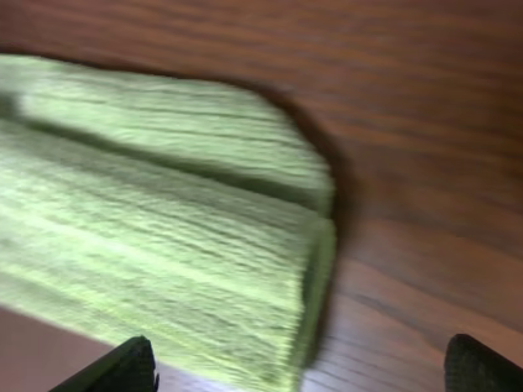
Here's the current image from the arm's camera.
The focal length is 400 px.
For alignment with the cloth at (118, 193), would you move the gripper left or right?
left

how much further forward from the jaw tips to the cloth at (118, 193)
0.09 meters

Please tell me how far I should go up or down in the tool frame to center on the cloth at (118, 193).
0.01 meters up

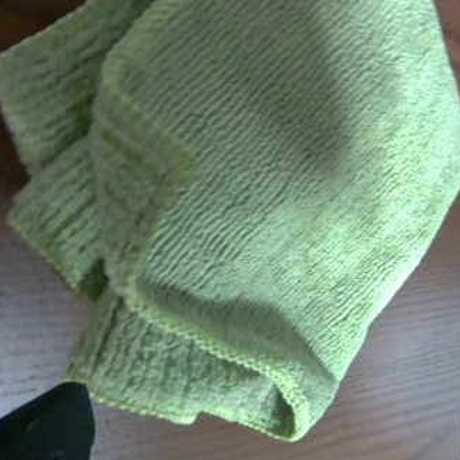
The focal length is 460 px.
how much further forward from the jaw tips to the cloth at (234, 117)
0.04 meters

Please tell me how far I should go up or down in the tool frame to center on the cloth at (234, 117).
0.05 meters up

